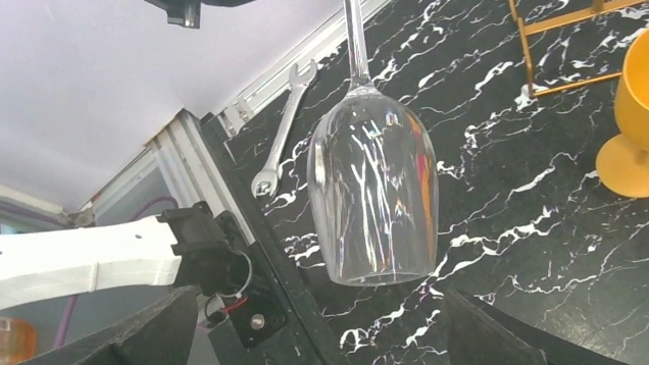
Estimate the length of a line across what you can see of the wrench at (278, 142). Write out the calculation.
Actual span ~ 19.9 cm
Edges: (260, 197), (303, 73)
Span in the image = sqrt((303 - 260)**2 + (197 - 73)**2) = 131 px
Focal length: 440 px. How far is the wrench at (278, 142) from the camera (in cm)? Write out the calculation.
Distance = focal length * actual span / span in the image = 440 * 19.9 / 131 = 66.8 cm
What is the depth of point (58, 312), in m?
0.738
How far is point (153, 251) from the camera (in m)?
0.456
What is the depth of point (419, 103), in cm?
57.5
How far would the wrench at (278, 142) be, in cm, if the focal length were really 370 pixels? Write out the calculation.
Distance = focal length * actual span / span in the image = 370 * 19.9 / 131 = 56.2 cm
